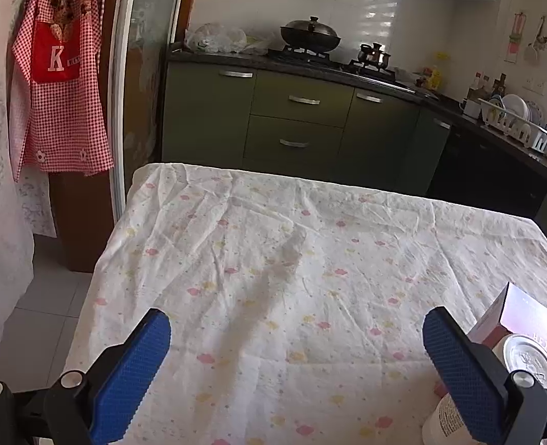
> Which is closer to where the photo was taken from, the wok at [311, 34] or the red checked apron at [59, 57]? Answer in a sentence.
The nearer to the camera, of the wok at [311, 34] and the red checked apron at [59, 57], is the red checked apron.
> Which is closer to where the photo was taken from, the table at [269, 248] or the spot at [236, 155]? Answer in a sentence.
The nearer to the camera, of the table at [269, 248] and the spot at [236, 155], is the table at [269, 248].
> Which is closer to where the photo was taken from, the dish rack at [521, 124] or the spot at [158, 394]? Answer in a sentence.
The nearer to the camera, of the dish rack at [521, 124] and the spot at [158, 394], is the spot at [158, 394].
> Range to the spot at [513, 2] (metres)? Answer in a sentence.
The camera sees the spot at [513, 2] at a depth of 1.16 metres.
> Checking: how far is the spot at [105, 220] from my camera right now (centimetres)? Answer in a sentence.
In camera coordinates, the spot at [105, 220] has a depth of 93 centimetres.
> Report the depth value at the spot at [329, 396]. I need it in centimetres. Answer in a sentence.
In this image, the depth of the spot at [329, 396] is roughly 17 centimetres.
